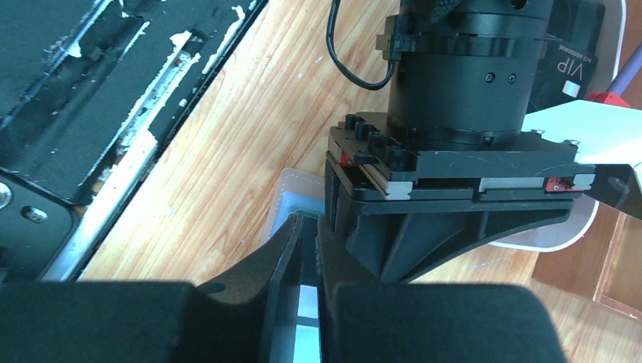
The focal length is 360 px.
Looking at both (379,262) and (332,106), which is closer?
(379,262)

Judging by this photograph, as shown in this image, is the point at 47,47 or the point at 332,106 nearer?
the point at 47,47

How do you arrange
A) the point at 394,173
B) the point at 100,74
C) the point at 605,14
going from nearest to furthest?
1. the point at 394,173
2. the point at 100,74
3. the point at 605,14

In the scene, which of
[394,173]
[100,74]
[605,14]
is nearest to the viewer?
[394,173]

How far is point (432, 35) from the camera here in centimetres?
12.7

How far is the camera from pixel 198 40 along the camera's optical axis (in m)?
0.20

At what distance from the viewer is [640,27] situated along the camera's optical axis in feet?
0.93

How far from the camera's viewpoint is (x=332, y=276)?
84 millimetres

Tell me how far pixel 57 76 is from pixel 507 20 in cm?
20.4

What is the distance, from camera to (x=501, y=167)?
0.426ft

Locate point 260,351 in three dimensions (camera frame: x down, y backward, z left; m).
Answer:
(0.035, -0.072, 0.012)

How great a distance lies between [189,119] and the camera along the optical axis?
7.84 inches

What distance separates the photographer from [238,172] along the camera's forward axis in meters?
0.21

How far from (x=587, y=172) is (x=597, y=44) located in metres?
0.17

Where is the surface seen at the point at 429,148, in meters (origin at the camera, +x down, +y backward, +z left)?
(-0.012, -0.125, -0.038)

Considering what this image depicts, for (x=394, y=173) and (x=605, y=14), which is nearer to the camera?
(x=394, y=173)

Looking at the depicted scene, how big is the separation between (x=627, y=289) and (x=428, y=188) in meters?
0.29

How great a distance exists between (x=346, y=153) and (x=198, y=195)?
10.0 centimetres

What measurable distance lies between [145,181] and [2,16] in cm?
10.0

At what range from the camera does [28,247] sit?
6.85 inches

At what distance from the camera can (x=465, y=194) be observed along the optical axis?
0.14 m

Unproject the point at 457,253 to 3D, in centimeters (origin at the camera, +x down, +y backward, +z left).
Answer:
(3.2, -15.9, -6.1)

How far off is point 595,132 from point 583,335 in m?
0.24
